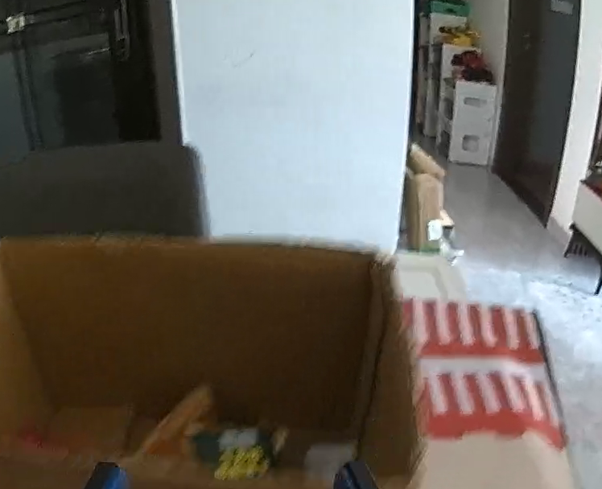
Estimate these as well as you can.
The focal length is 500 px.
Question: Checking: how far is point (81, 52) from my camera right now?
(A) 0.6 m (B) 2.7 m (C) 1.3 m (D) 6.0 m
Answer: C

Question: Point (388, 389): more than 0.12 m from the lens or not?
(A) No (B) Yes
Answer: B

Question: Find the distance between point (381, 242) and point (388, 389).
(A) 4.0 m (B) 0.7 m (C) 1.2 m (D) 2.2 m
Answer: C

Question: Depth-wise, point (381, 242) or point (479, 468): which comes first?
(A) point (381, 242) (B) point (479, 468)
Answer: B

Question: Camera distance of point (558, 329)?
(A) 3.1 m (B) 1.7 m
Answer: B

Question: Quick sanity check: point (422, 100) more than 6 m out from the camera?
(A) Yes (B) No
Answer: B

